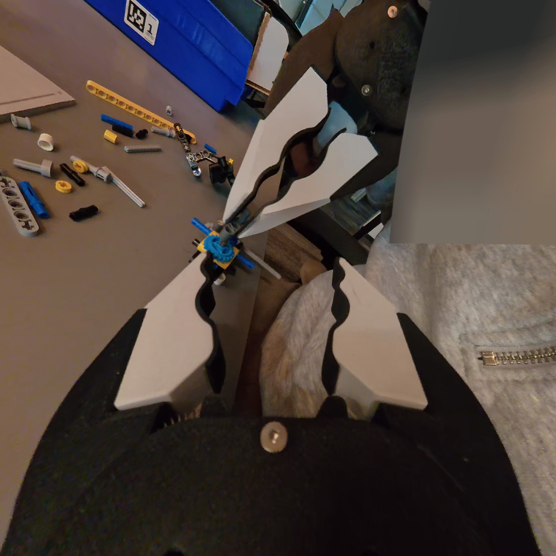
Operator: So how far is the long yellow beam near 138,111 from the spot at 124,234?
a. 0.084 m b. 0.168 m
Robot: b
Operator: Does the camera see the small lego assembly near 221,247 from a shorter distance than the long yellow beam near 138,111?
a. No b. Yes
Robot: b
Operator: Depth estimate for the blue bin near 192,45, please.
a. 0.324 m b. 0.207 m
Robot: a
